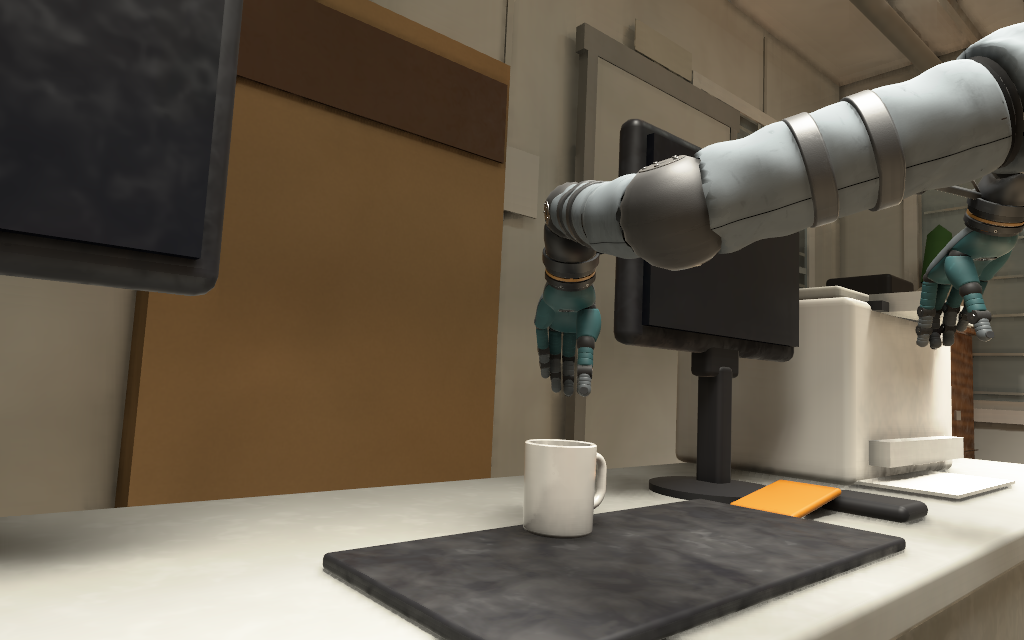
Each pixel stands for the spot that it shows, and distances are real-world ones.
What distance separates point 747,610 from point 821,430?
901 millimetres

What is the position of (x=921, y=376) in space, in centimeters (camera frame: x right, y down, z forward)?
(97.7, 13.5, 153.3)

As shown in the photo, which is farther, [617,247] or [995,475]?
[995,475]

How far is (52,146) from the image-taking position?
49.1cm

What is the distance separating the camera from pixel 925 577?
658 millimetres

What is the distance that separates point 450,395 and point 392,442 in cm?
20.2

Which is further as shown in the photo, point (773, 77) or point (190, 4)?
point (773, 77)

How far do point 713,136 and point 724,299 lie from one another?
1.766 meters

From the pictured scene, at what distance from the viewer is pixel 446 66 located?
1.704 metres

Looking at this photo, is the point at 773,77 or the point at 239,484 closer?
the point at 239,484

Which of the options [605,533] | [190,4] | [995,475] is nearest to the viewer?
[190,4]

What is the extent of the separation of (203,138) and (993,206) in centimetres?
83.1

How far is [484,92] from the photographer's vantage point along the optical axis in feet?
5.858

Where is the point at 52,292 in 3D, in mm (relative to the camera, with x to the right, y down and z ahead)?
(-884, -53, 1237)

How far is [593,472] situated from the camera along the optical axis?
693 millimetres

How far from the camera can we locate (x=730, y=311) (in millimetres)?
1110

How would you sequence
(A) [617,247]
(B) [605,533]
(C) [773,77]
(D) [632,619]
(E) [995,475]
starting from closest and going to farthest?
(D) [632,619] < (A) [617,247] < (B) [605,533] < (E) [995,475] < (C) [773,77]

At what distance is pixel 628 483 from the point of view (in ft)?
3.868

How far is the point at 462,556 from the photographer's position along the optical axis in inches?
23.15

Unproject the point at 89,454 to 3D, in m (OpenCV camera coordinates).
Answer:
(-0.831, 0.265, 1.265)

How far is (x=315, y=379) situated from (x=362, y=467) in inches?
9.49

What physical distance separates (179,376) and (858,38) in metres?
3.392

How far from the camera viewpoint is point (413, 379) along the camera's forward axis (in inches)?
63.58
